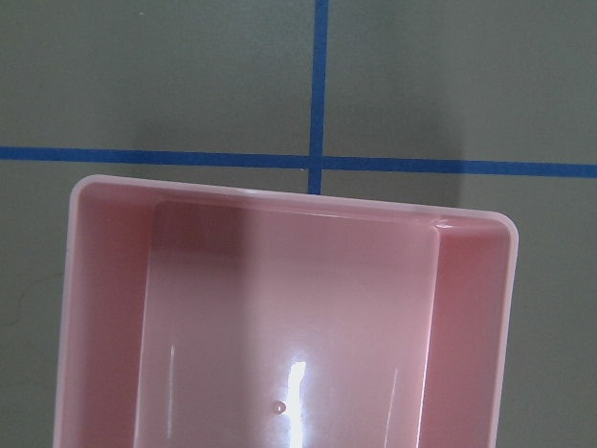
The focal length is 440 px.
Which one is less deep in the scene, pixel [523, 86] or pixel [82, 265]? Closer: pixel [82, 265]
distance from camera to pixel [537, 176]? Approximately 33.7 centimeters.
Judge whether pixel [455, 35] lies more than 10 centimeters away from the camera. Yes.
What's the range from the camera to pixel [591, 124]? Maybe 33.5 centimeters.
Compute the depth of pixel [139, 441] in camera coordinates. 34.7 centimeters.
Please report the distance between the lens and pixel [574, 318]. 34.1 centimeters from the camera.
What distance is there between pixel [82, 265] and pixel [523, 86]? Just about 33.1 centimeters.
